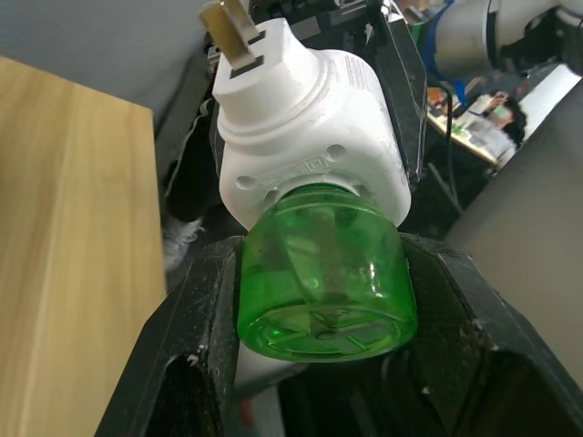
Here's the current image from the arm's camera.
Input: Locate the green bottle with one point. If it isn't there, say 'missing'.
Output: (x=323, y=277)
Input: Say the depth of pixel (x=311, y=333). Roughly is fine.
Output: 8 cm.
